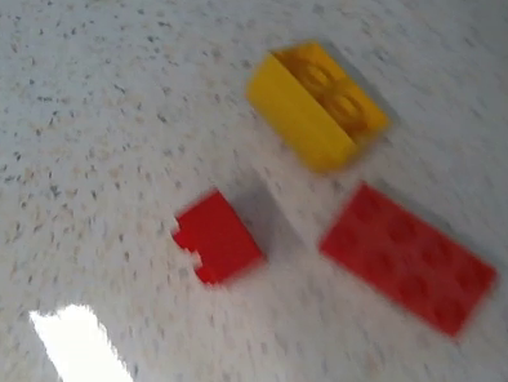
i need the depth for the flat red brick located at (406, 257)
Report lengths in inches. 7.6in or so.
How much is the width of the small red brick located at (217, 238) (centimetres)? 2.1cm or so.
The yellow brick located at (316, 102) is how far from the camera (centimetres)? 18.0cm from the camera.
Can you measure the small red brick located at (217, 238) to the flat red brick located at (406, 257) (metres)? It comes to 0.072m.
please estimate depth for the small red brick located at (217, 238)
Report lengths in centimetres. 18.5cm.
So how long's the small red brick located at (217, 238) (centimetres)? I'd say 3.1cm.
